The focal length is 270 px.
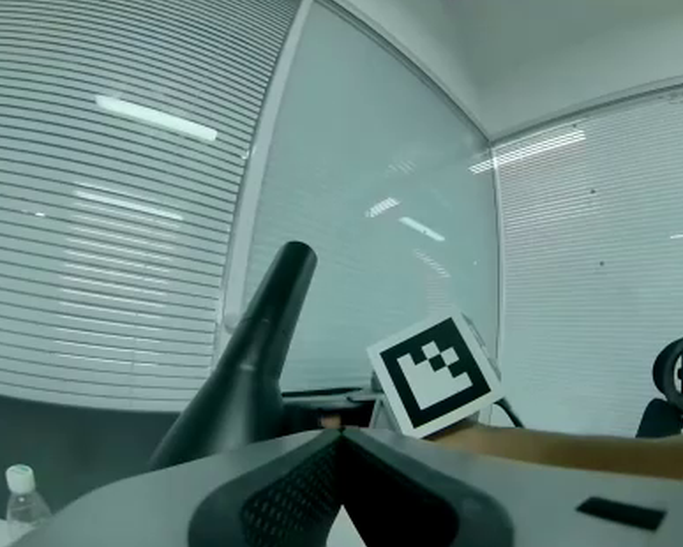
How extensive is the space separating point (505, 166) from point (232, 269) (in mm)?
1552

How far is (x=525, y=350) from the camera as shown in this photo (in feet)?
3.61

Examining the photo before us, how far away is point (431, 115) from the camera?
3.554 ft

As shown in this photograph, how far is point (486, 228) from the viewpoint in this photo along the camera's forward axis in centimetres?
124.5

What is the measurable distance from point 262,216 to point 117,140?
33.6cm

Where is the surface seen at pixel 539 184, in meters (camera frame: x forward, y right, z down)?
(1.189, 1.020, -0.481)

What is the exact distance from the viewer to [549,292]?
3.512ft

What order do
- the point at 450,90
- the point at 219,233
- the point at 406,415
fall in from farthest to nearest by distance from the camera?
the point at 450,90 > the point at 219,233 > the point at 406,415

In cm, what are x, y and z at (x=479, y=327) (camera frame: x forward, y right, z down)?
(109.0, 61.1, 23.0)

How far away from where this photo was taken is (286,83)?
0.65m

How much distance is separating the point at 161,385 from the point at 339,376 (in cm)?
40.0

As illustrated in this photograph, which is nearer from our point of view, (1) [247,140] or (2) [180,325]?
(2) [180,325]

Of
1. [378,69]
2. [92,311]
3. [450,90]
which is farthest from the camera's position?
[450,90]

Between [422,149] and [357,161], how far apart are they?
38.4 centimetres

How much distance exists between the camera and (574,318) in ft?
3.14

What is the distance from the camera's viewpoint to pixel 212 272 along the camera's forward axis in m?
0.49

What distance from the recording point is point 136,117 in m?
0.42

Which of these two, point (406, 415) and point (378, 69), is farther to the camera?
point (378, 69)

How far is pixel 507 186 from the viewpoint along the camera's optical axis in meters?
1.33

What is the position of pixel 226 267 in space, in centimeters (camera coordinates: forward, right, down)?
(50.2, -22.6, -1.5)

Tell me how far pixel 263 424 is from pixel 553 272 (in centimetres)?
140.1

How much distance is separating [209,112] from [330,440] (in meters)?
0.68

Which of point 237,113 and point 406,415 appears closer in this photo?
point 406,415
